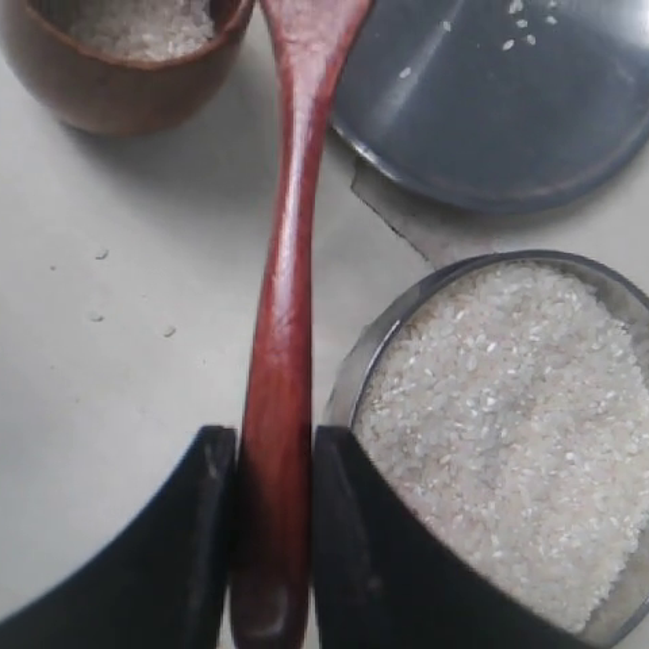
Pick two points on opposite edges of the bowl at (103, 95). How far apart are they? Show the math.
Real size ≈ 6.3 cm
Edge pixels: (11, 68), (230, 68)
Size in pixels = 230 - 11 = 219 px
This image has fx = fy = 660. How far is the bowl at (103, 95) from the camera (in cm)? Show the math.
Depth = focal length · real size / size in pixels = 660 · 6.3 / 219 = 19.0 cm
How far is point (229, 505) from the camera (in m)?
0.097
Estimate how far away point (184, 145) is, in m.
0.248
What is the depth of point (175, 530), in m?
0.081
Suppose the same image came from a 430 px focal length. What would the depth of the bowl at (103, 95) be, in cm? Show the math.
Depth = focal length · real size / size in pixels = 430 · 6.3 / 219 = 12.4 cm
